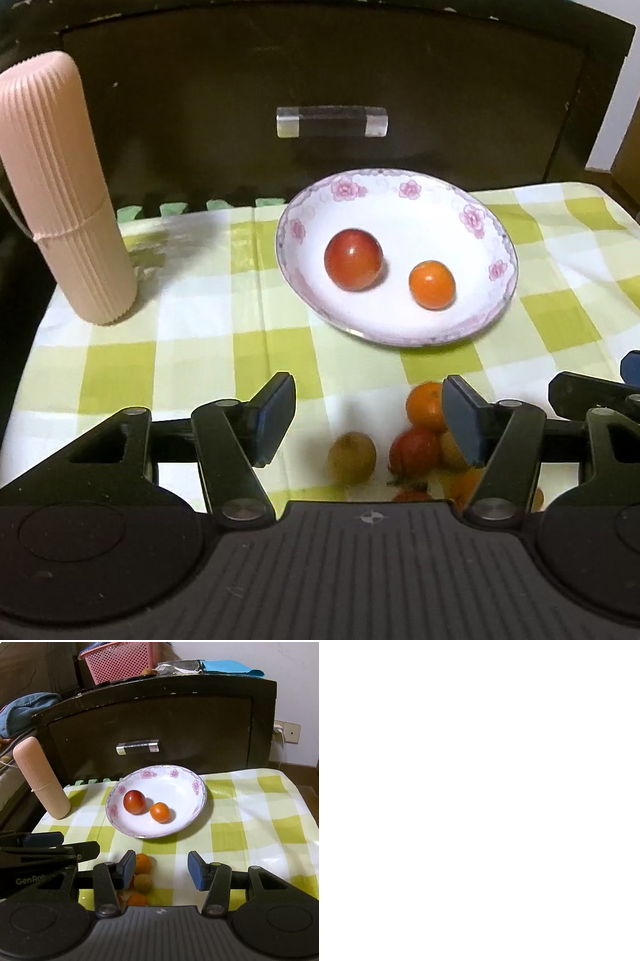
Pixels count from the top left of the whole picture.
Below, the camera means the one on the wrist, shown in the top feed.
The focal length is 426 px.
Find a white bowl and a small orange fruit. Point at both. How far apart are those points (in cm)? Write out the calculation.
White bowl: at (478, 220), depth ≈ 35.8 cm
Small orange fruit: at (431, 283), depth ≈ 29.6 cm
Gap across the image ≈ 7.5 cm
Depth gap = 35.8 − 29.6 = 6.2 cm
Total distance = √(gap across the image² + depth gap²) = √(7.5² + 6.2²) = 9.7 cm
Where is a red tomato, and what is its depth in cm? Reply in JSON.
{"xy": [353, 260], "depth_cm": 29.5}
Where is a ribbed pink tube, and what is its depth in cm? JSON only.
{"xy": [60, 186], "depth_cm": 18.6}
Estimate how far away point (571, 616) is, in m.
0.036
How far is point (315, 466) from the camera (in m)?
0.233
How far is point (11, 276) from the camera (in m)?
0.274
